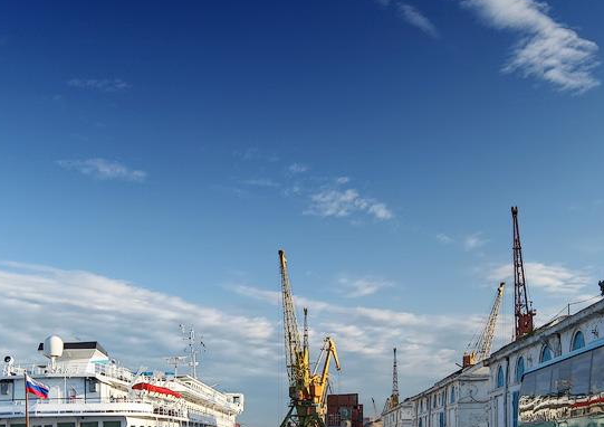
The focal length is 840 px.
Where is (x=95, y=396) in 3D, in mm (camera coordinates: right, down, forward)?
(-13473, 12045, 56225)

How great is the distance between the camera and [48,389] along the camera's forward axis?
5477 centimetres

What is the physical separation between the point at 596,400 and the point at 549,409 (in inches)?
123

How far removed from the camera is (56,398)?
53617mm

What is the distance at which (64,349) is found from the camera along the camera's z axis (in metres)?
64.9

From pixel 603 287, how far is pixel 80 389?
36425 mm

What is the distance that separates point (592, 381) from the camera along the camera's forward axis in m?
14.3

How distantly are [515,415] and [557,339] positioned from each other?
7.71m

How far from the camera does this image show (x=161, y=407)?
60.7 metres

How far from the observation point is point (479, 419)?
52857 millimetres

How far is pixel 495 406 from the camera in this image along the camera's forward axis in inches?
1847

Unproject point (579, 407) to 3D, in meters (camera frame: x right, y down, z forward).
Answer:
(5.14, 3.58, 14.90)

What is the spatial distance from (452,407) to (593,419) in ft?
142

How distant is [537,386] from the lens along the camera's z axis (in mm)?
18231

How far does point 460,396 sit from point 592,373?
41493 mm

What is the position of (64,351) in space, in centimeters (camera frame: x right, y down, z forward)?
(-1771, 1043, 6473)

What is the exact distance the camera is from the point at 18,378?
52616 millimetres
